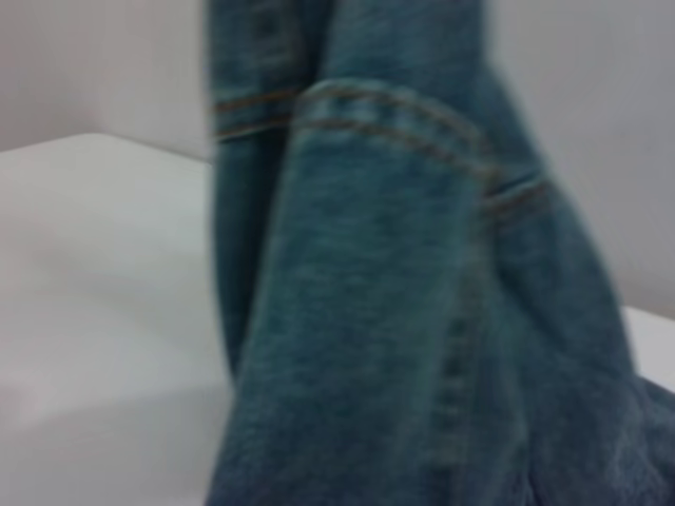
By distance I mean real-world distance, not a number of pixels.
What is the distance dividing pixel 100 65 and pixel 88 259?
1.017 ft

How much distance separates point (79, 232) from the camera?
438 mm

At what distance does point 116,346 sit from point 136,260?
9.5 centimetres

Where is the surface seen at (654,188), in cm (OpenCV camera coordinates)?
(15.7, -3.4, 32.8)

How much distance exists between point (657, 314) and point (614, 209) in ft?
0.207

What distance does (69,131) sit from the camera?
0.709 m

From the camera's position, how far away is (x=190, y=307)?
34.6 centimetres

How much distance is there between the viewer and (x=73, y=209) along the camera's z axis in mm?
476

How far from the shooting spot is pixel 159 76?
0.583 metres

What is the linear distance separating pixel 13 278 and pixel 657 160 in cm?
35.9

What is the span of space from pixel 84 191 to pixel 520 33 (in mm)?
353

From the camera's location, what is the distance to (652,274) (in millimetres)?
347

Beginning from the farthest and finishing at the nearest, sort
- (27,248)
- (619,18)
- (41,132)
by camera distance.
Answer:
(41,132) > (27,248) > (619,18)

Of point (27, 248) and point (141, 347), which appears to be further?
point (27, 248)

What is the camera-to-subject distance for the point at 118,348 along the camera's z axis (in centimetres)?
31.1

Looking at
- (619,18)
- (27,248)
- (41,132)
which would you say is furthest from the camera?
(41,132)

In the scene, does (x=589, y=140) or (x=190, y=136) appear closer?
(x=589, y=140)

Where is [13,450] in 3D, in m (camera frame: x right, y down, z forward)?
(-0.127, 0.075, 0.248)

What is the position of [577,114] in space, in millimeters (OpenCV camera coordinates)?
(122, -74, 338)

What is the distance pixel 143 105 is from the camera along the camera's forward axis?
615 millimetres

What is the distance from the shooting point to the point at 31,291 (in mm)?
362

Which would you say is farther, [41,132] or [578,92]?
[41,132]

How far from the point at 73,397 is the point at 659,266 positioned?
0.974 ft
